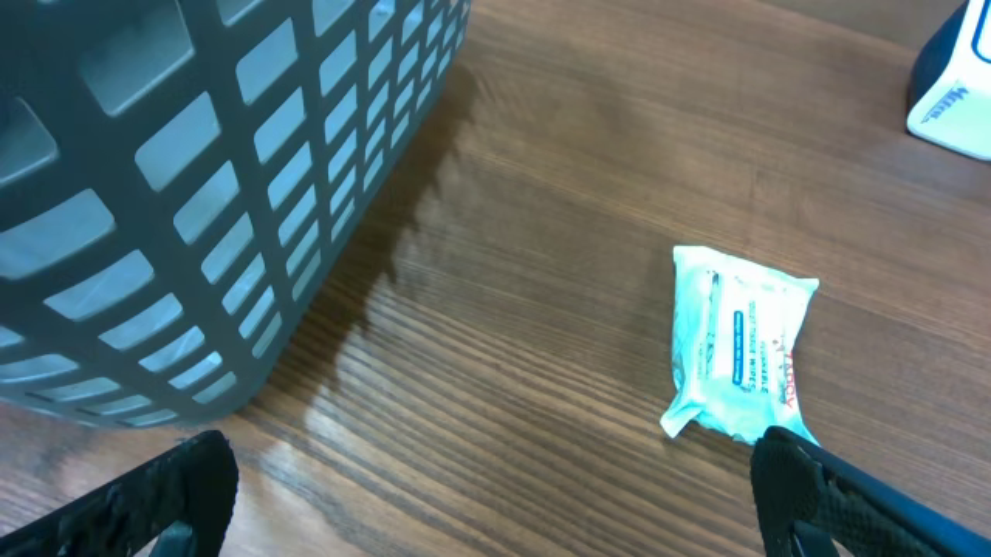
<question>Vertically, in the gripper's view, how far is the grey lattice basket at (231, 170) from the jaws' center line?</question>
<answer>Up 1.5 inches.</answer>
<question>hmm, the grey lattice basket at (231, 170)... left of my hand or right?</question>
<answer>Left.</answer>
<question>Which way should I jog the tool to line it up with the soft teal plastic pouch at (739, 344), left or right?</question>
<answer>Right.</answer>
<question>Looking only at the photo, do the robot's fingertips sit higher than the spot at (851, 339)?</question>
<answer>No.</answer>
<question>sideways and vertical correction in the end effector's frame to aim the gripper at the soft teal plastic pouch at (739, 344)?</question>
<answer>Right 4.9 inches, down 2.8 inches.</answer>
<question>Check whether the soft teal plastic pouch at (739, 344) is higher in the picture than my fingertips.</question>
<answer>Yes.</answer>
